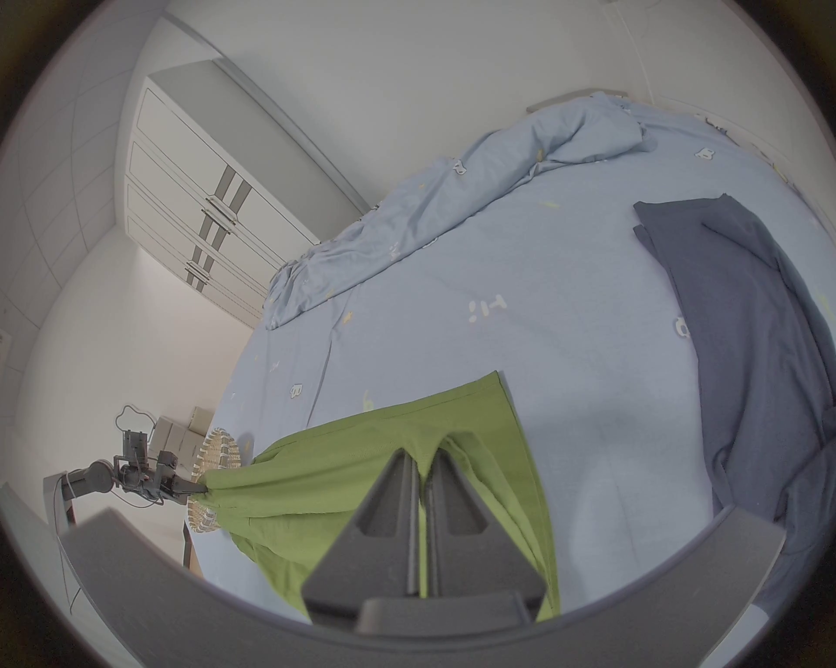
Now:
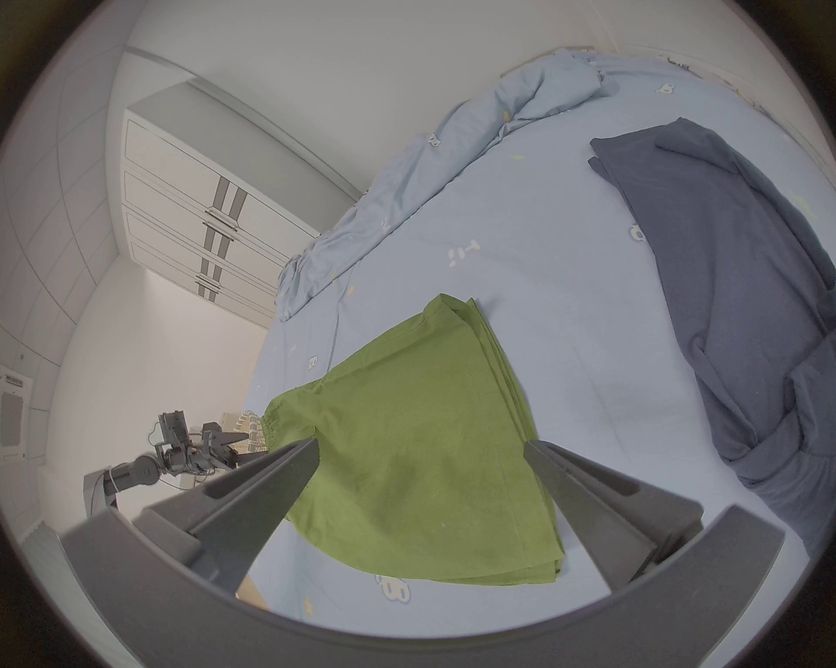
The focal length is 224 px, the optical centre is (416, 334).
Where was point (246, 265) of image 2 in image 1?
[240, 261]
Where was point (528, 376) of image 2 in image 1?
[553, 476]
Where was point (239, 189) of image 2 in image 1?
[244, 182]
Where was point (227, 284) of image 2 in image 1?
[217, 276]
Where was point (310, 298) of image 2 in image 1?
[301, 312]
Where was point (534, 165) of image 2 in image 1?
[570, 218]
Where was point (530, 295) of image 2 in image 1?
[564, 381]
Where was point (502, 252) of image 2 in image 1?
[533, 318]
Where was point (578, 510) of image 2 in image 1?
on the gripper
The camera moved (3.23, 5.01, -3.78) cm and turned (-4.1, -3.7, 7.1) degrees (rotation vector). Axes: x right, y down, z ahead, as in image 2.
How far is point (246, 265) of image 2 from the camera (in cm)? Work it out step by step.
Same point in image 1: (240, 261)
Lens distortion: too large to triangulate
Estimated depth ≈ 134.2 cm
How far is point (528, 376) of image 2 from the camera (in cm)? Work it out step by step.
Same point in image 1: (553, 476)
Lens distortion: too large to triangulate
Estimated depth ≈ 17.5 cm
